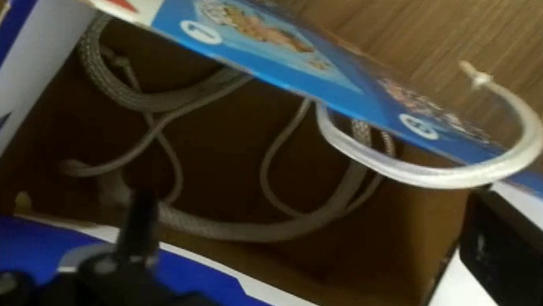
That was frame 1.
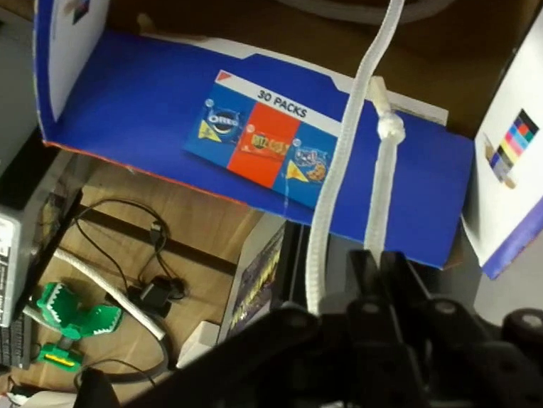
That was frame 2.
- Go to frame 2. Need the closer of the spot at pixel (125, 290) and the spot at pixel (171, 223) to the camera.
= spot at pixel (171, 223)
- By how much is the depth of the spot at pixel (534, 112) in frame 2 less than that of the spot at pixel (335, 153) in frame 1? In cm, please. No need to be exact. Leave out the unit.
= 18
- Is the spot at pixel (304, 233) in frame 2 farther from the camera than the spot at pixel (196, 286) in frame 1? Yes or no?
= yes
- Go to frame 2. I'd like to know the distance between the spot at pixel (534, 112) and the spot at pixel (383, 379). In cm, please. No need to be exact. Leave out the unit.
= 21
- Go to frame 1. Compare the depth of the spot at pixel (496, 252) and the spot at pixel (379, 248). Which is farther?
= spot at pixel (379, 248)
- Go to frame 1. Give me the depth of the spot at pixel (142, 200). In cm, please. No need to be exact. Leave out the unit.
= 14
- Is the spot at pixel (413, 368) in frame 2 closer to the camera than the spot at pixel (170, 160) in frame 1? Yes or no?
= yes
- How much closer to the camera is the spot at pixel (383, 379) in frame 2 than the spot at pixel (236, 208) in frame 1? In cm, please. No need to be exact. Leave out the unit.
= 35
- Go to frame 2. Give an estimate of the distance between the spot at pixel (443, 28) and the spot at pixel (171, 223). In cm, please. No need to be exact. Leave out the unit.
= 45
